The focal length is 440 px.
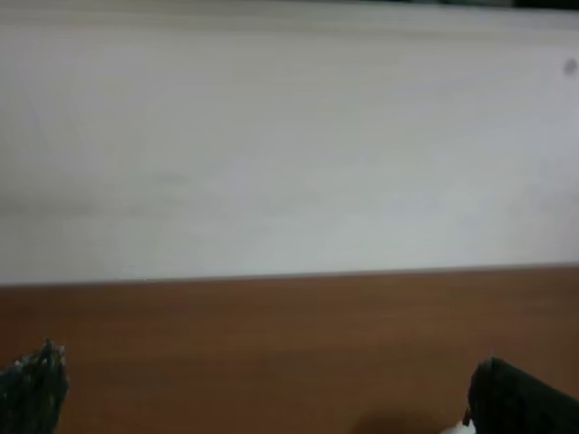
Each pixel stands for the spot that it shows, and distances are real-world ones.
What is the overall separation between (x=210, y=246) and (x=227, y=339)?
5.81 inches

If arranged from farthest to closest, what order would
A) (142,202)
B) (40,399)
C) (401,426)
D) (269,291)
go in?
(269,291), (142,202), (401,426), (40,399)

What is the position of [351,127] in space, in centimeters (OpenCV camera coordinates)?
(8.1, -11.9, 58.1)

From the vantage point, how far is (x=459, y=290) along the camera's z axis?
0.682 meters

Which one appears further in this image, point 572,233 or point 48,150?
point 572,233

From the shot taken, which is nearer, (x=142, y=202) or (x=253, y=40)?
(x=253, y=40)

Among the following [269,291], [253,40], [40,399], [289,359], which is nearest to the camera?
[40,399]

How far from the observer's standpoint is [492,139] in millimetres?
620

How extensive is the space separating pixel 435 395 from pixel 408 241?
0.824 feet

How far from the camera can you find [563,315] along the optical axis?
0.649m

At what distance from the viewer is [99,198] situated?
22.72 inches

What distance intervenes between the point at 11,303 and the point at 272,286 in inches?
14.41

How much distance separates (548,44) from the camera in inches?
22.12

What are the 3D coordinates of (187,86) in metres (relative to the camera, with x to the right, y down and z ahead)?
(-0.123, -0.158, 0.522)

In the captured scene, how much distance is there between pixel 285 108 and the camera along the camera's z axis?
554mm

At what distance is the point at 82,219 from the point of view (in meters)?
0.589

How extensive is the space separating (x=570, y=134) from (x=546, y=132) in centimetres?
3.9

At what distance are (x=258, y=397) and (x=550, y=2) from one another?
2.112 feet

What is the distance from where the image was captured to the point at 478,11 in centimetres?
53.5

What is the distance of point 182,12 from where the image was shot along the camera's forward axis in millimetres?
481

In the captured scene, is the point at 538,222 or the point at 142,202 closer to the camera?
the point at 142,202

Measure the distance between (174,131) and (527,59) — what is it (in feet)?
1.514

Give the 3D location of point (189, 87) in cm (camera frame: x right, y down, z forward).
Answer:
(-12.2, -15.7, 52.2)
